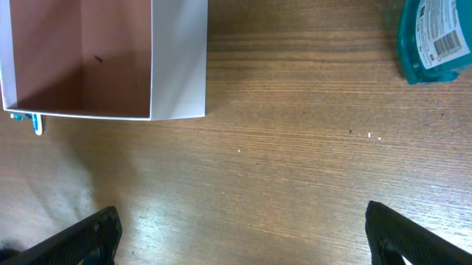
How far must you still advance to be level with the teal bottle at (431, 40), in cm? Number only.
8.4
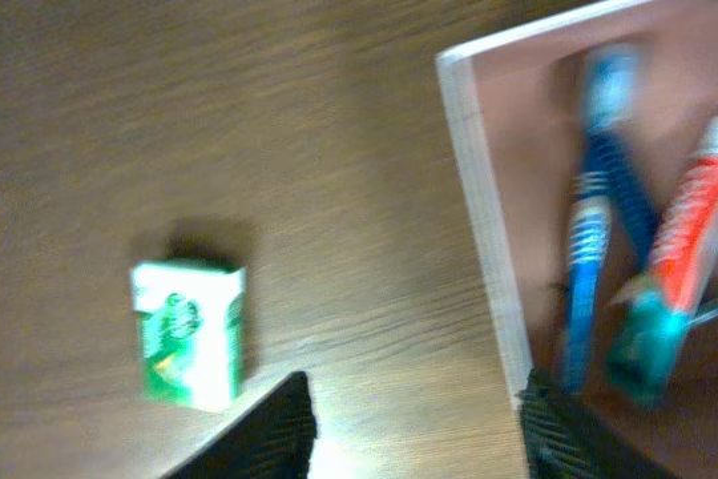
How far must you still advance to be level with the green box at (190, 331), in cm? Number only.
12.6
